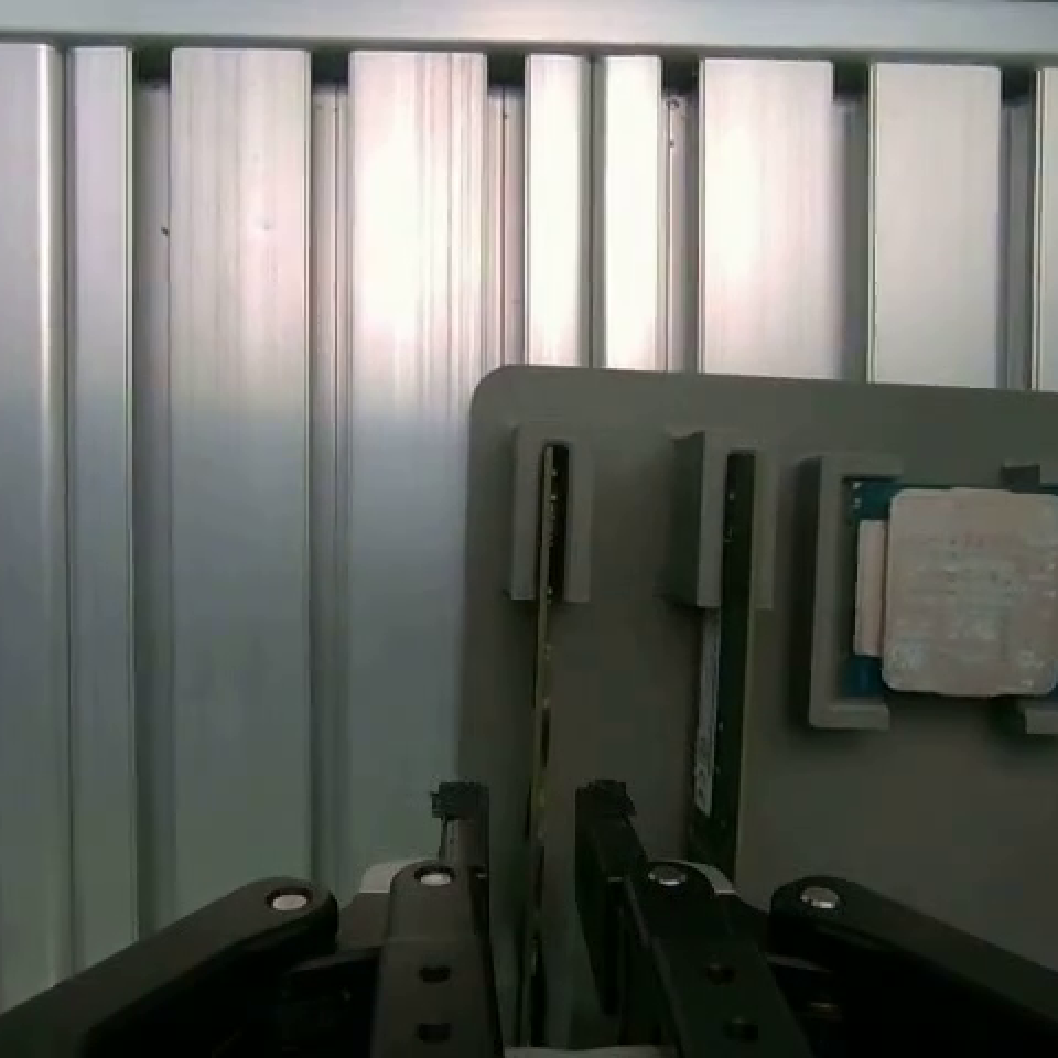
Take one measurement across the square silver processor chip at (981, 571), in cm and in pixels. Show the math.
Real span ≈ 4.3 cm
Opposite edges: (975, 694), (986, 490)
Span in the image = √((986 − 975)² + (694 − 490)²) = 204 px
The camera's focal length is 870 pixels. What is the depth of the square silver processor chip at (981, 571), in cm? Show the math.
Distance = focal length × real span / span in the image = 870 × 4.3 / 204 = 18.3 cm
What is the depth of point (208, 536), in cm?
19.6
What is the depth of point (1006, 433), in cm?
19.5
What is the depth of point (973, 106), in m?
0.201
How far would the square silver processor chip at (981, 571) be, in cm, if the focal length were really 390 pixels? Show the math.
Distance = focal length × real span / span in the image = 390 × 4.3 / 204 = 8.2 cm
